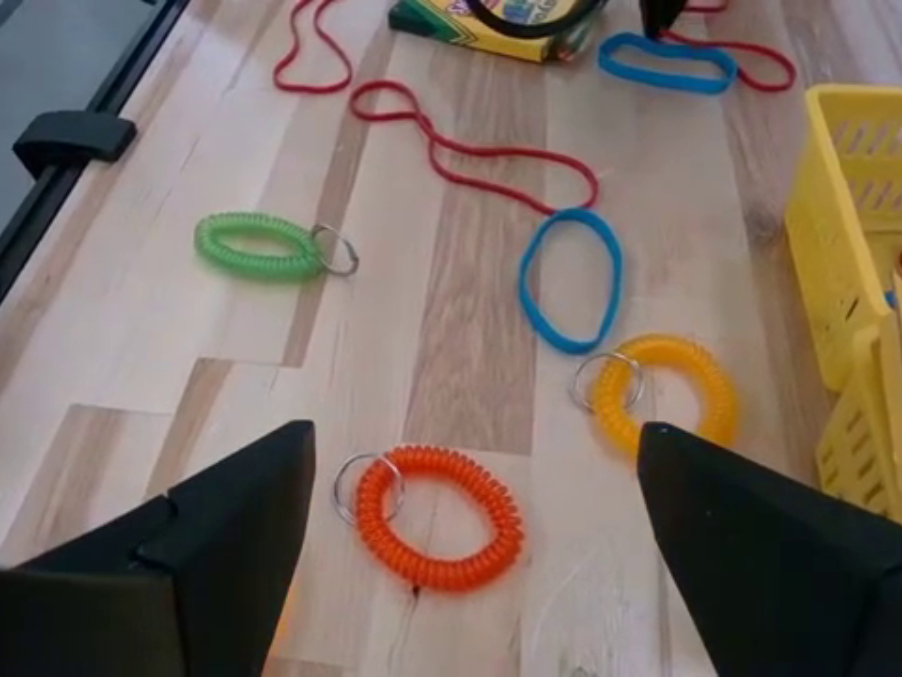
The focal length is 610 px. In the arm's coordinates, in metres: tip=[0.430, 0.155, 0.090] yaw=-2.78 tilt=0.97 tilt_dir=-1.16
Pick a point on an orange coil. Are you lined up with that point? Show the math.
Orange coil: at (436, 518)
Where the gripper would land if it went straight down: (474, 580)
Offset right in the picture ≈ -0.012 m
Offset up in the picture ≈ 0.020 m
Picture right, in the arm's axes = (cos(yaw), sin(yaw)) = (cos(-2.78), sin(-2.78)) = (-0.935, -0.354)
Picture up, in the arm's axes = (-sin(yaw), cos(yaw)) = (0.354, -0.935)
Move = offset right * picture right + offset up * picture up = -0.012 * (-0.935, -0.354) + 0.020 * (0.354, -0.935) = (0.018, -0.014) m
Target = tip + move = (0.430, 0.155) + (0.018, -0.014) = (0.448, 0.141) m
Length of the move = sqrt(0.018^2 + (-0.014)^2) = 0.023 m
Lined up (within 0.02 m)? 0.023 >= 0.02, so no
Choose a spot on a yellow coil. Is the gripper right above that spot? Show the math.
Yellow coil: at (668, 397)
Where the gripper would land if it went straight down: (474, 580)
Offset right in the picture ≈ 0.073 m
Offset up in the picture ≈ 0.063 m
Picture right, in the arm's axes = (cos(yaw), sin(yaw)) = (cos(-2.78), sin(-2.78)) = (-0.935, -0.354)
Picture up, in the arm's axes = (-sin(yaw), cos(yaw)) = (0.354, -0.935)
Move = offset right * picture right + offset up * picture up = 0.073 * (-0.935, -0.354) + 0.063 * (0.354, -0.935) = (-0.046, -0.085) m
Target = tip + move = (0.430, 0.155) + (-0.046, -0.085) = (0.384, 0.070) m
Length of the move = sqrt((-0.046)^2 + (-0.085)^2) = 0.097 m
Lined up (within 0.02 m)? 0.097 >= 0.02, so no
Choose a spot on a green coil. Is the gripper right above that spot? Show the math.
Green coil: at (265, 247)
Where the gripper would land if it went straight down: (474, 580)
Offset right in the picture ≈ -0.086 m
Offset up in the picture ≈ 0.142 m
Picture right, in the arm's axes = (cos(yaw), sin(yaw)) = (cos(-2.78), sin(-2.78)) = (-0.935, -0.354)
Picture up, in the arm's axes = (-sin(yaw), cos(yaw)) = (0.354, -0.935)
Move = offset right * picture right + offset up * picture up = -0.086 * (-0.935, -0.354) + 0.142 * (0.354, -0.935) = (0.131, -0.102) m
Target = tip + move = (0.430, 0.155) + (0.131, -0.102) = (0.561, 0.053) m
Length of the move = sqrt(0.131^2 + (-0.102)^2) = 0.166 m
Lined up (within 0.02 m)? 0.166 >= 0.02, so no
